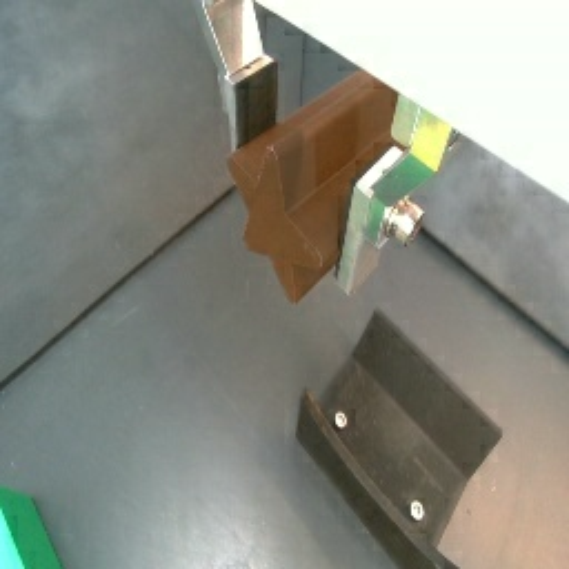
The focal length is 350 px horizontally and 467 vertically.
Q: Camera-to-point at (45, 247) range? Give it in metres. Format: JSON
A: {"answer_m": 0.320}
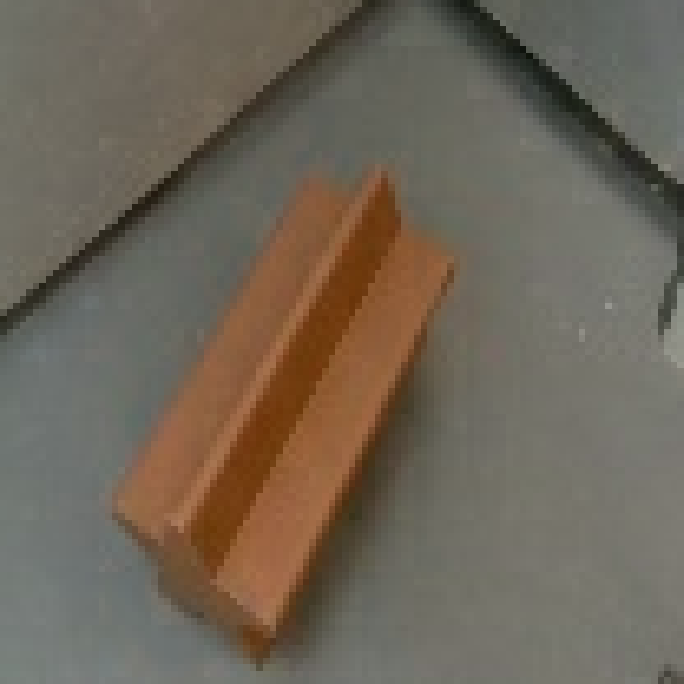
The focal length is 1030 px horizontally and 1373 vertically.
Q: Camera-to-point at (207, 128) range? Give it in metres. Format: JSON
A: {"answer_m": 0.366}
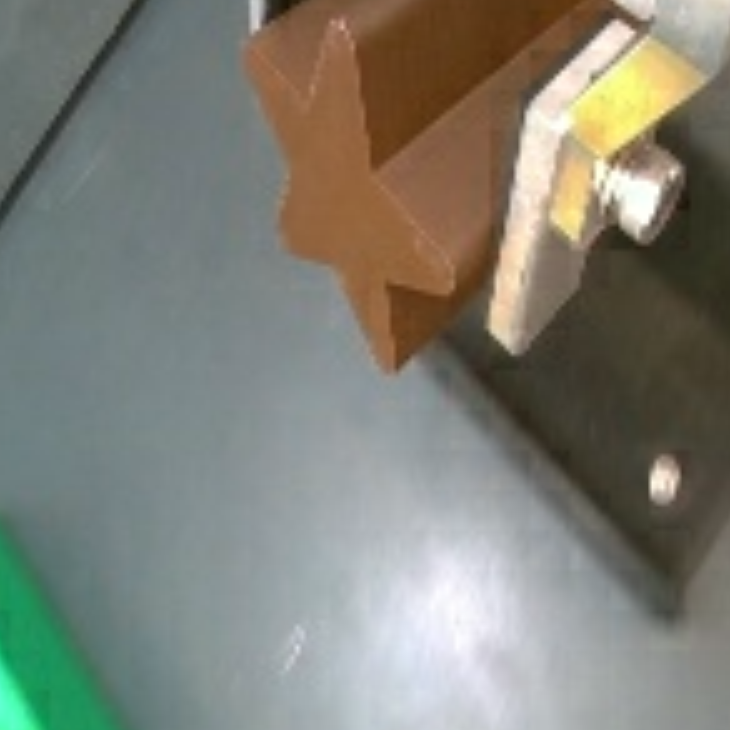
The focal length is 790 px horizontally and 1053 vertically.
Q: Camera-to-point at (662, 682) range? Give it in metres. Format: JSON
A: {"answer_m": 0.285}
